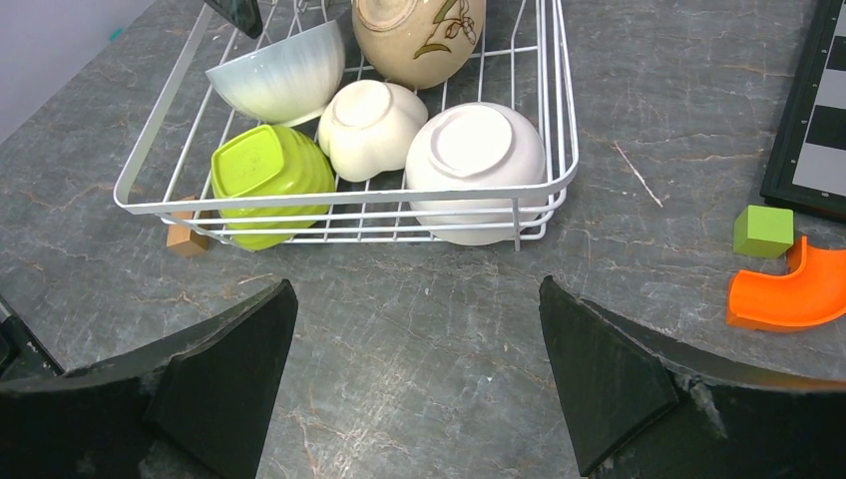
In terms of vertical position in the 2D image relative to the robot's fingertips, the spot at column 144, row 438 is further down.
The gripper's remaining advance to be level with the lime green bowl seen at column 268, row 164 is 0.18 metres.
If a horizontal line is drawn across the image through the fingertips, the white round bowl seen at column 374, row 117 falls above it.
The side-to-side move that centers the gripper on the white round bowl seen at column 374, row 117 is 0.04 metres to the left.
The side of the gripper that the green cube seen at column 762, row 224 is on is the right.
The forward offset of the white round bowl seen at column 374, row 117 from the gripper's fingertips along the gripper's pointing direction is 0.21 metres.
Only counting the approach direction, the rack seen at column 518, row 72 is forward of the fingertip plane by 0.30 metres.
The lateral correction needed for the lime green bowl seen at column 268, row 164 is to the left.
